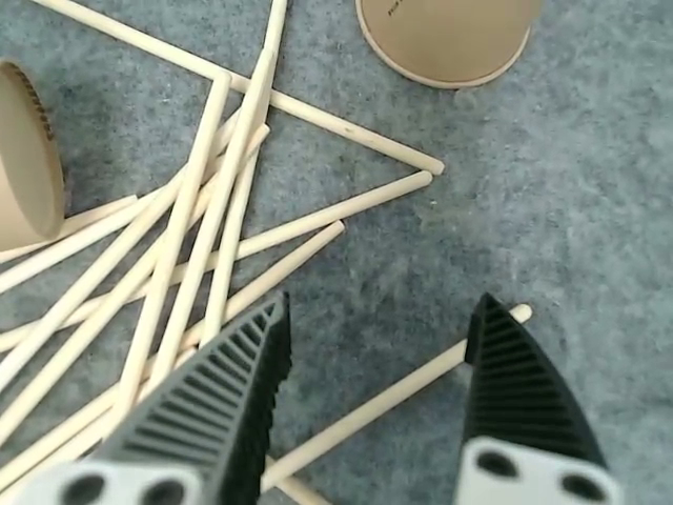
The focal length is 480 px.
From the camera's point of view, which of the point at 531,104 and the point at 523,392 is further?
the point at 531,104

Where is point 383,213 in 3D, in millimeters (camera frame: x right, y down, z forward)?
(18, -11, 148)

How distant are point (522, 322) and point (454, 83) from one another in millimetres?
77

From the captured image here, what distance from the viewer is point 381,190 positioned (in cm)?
14.6

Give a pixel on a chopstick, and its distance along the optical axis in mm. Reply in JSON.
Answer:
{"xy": [421, 384], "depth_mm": 140}

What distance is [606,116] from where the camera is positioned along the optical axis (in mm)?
159

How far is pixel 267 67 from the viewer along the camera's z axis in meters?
0.145

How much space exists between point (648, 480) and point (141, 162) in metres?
0.186

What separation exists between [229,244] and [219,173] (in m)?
0.021

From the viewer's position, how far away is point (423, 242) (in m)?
0.148

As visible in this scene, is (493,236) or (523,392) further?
(493,236)

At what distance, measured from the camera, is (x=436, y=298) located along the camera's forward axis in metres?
0.147

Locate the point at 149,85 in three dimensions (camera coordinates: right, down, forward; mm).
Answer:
(-55, -50, 149)

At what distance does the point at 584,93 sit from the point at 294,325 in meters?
0.121

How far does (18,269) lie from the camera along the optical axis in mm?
136

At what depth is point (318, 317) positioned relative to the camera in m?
0.143

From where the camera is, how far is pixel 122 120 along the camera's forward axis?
147 millimetres

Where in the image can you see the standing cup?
(447, 37)
